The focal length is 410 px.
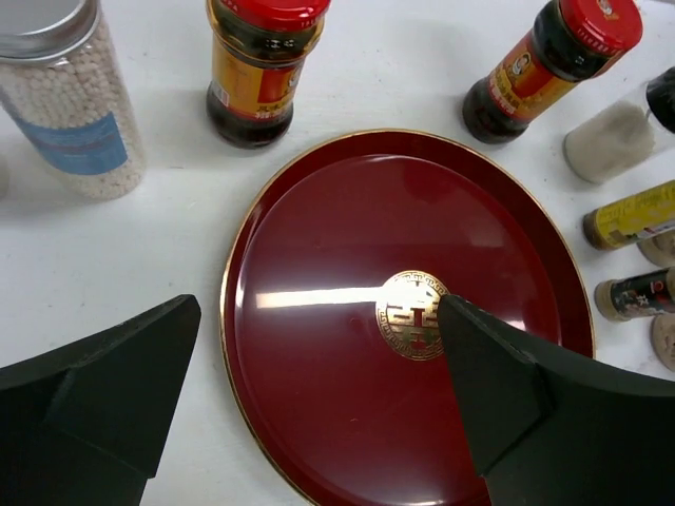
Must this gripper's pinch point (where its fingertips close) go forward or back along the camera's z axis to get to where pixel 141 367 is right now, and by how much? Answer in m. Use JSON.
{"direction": "back", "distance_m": 0.041}

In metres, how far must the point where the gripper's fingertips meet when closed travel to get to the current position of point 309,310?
0.152

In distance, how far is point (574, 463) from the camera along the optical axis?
6.7cm

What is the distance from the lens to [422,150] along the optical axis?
355 mm

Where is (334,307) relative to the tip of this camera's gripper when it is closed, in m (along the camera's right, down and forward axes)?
(0.008, 0.019, 0.157)

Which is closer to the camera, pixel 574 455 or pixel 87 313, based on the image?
pixel 574 455

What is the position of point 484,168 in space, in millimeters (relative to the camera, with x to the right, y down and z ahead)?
(136, -80, 361)

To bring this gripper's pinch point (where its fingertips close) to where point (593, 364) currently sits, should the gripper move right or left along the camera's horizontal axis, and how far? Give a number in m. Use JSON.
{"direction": "right", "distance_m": 0.058}

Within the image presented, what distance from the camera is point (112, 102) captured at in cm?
21.0

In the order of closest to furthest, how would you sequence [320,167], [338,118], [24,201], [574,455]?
[574,455]
[24,201]
[320,167]
[338,118]

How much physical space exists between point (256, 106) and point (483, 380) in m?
0.231

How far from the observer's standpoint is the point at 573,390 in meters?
0.067

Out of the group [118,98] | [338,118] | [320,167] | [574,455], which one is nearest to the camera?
[574,455]

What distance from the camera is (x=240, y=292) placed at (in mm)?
289

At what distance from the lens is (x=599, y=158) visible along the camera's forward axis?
1.300 ft

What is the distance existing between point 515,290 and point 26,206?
0.377 metres

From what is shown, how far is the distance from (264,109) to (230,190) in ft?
0.222

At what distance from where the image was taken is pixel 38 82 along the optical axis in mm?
172

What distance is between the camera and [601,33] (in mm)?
275

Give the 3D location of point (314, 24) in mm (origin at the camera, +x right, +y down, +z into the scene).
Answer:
(-8, -127, 220)

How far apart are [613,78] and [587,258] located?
24.8 centimetres

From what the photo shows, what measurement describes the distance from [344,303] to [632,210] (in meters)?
0.271

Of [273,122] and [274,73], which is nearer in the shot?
[274,73]

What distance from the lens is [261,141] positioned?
1.018 feet

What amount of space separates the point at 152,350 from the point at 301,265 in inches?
7.74

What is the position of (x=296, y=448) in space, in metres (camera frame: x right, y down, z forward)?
(-0.022, 0.126, 0.272)

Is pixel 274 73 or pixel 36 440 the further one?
pixel 274 73
